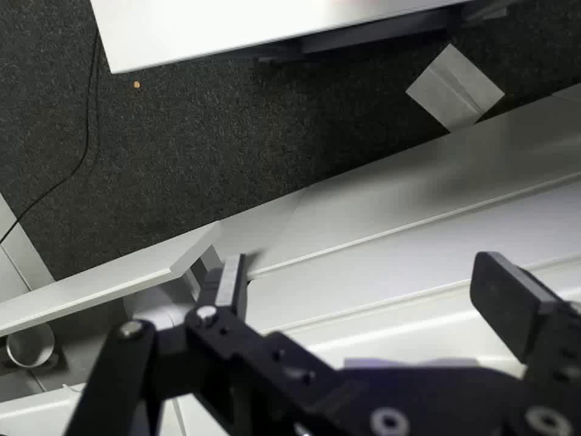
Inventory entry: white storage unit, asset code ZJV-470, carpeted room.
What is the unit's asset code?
The asset code is ZJV-470.

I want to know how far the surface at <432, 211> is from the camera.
62cm

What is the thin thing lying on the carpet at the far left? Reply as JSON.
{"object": "black cable"}

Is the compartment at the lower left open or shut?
It is open, with part of its inside showing.

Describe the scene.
A black gripper reaches in from the bottom of the view, above white furniture surfaces and panels. Beyond them is a dark carpeted floor with a thin black cable on the left and a pale, flat square item on the right. Part of another white surface shows at the top.

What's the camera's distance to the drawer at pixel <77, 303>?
55cm

